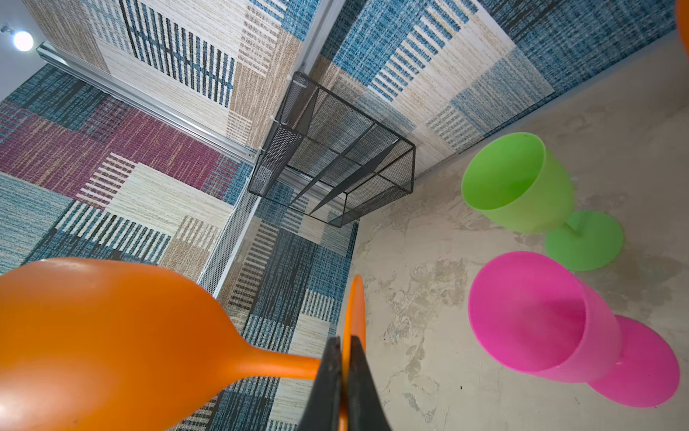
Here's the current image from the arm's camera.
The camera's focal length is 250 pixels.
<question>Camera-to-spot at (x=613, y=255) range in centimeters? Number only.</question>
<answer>28.1</answer>
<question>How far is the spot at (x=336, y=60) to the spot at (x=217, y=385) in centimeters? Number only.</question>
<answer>50.9</answer>
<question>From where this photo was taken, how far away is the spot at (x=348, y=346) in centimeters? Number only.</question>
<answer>8.5</answer>
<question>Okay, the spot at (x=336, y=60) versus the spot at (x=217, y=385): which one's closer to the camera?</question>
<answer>spot at (x=217, y=385)</answer>
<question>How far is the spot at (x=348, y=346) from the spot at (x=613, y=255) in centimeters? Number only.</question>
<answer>35.7</answer>
